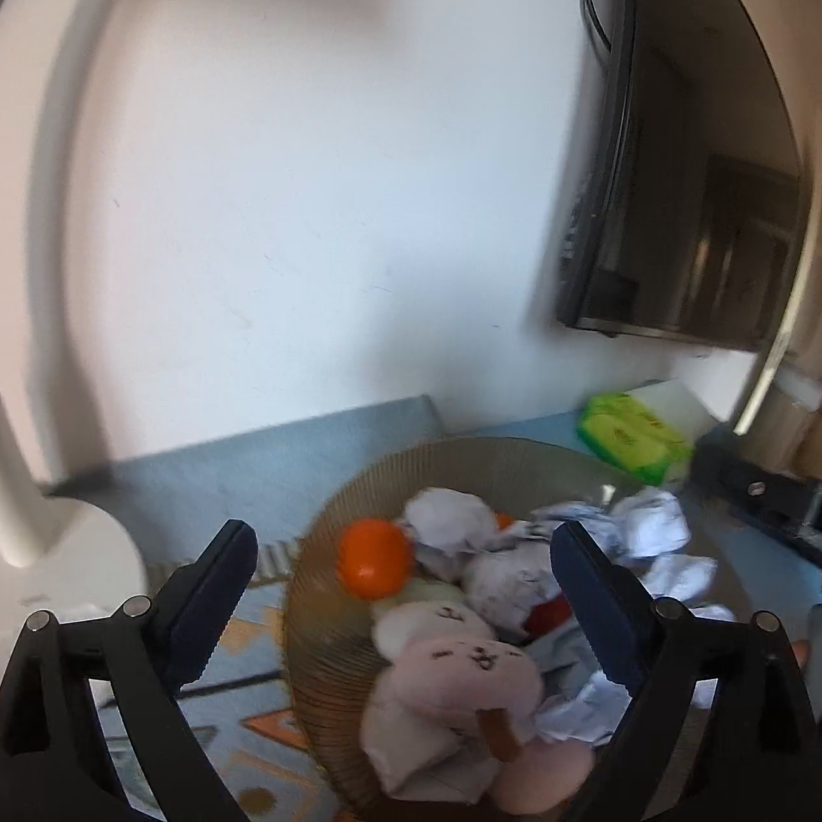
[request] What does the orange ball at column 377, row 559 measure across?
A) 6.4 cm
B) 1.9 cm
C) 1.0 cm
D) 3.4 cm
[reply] D
